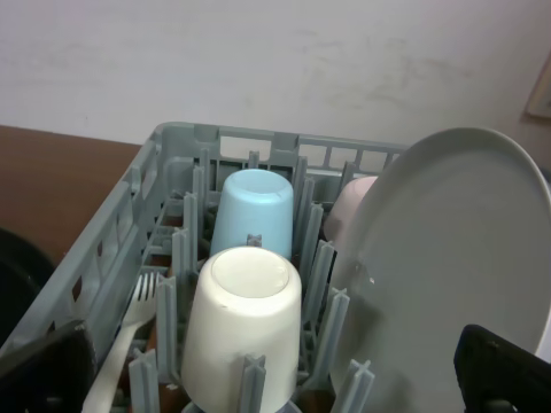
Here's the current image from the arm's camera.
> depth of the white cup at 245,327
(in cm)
about 18.9 cm
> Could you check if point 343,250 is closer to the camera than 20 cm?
no
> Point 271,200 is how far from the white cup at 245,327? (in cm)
about 12.1 cm
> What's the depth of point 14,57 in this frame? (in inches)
about 22.3 in
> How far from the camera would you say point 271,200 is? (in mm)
about 289 mm
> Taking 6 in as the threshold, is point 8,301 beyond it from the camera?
yes
